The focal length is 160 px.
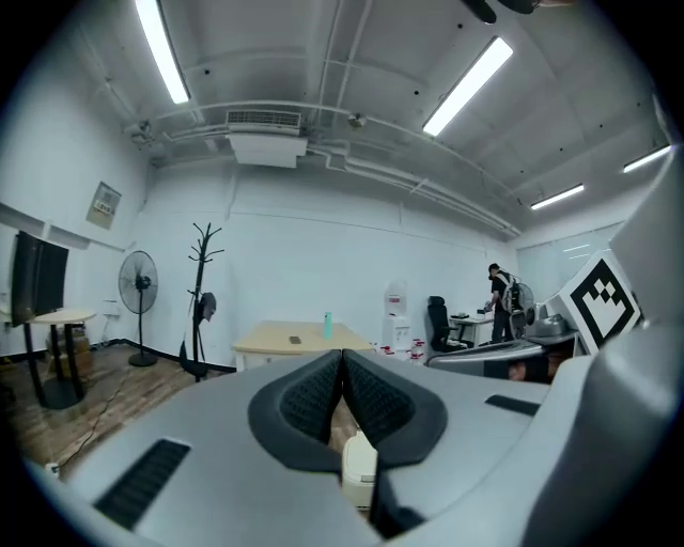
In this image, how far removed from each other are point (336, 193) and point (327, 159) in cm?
65.8

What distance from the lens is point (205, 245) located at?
1.480 metres

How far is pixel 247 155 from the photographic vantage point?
2.003 meters

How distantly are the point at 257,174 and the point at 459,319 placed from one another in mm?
4674

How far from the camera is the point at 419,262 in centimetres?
301.4

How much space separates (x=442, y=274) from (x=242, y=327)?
12.396 feet

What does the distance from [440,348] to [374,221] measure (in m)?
2.564

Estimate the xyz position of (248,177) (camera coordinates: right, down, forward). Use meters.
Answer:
(-1.674, -1.587, 2.362)

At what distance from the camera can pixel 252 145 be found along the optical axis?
6.016 feet

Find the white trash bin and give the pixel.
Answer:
(360, 471)

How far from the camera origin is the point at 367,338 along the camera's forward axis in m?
2.465

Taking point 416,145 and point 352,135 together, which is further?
point 416,145

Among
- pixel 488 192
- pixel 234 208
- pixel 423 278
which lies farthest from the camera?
pixel 488 192

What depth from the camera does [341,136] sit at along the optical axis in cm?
220.6

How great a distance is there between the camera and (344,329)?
1949mm

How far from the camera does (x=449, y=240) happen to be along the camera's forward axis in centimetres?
341.8

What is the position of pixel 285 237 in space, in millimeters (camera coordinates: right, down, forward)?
(-906, -486, 2378)

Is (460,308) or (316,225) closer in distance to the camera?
(316,225)
